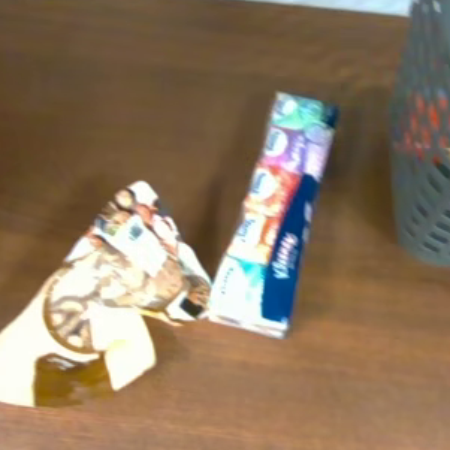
- What's the minimum gripper opening that fits around the snack packet at <256, 278>?
A) 2.7 inches
B) 5.3 inches
- A
